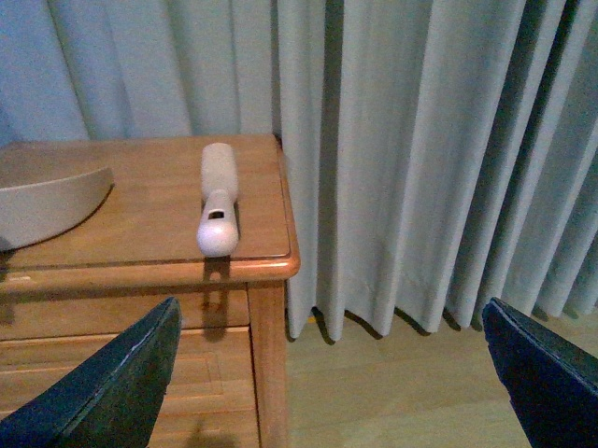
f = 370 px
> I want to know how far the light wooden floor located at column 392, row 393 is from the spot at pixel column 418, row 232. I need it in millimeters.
~369 millimeters
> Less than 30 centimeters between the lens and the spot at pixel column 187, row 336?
no
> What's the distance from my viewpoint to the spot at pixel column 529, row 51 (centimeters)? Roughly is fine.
About 62 centimeters from the camera.
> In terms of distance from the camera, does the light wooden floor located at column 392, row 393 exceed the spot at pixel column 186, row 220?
yes
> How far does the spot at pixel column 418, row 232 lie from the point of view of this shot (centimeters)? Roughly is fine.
I'd say 84 centimeters.
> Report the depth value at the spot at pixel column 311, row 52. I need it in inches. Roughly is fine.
It's roughly 24 inches from the lens.
